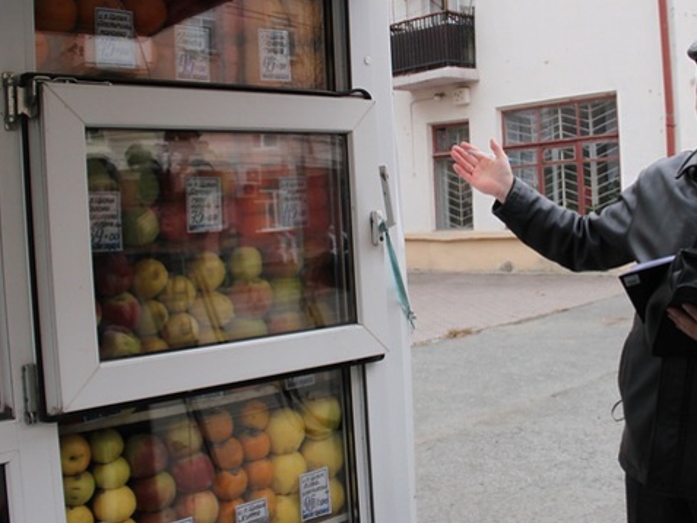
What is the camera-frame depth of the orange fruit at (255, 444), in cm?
217.6
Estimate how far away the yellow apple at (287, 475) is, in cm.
220.9
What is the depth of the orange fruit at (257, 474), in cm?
217.8
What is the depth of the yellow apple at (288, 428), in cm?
221.7
